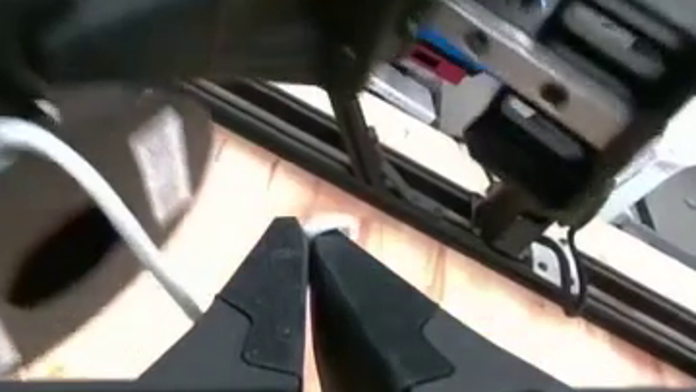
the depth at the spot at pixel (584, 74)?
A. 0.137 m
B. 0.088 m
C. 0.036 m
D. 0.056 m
A
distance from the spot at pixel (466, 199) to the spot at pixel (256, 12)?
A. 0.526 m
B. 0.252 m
A
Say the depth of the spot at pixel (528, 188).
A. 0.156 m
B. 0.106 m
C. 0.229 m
A
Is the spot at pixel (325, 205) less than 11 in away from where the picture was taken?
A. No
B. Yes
A
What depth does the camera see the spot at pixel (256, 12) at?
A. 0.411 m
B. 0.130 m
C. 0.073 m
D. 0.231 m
B
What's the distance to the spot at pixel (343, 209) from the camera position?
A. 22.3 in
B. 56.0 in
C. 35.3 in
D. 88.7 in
A
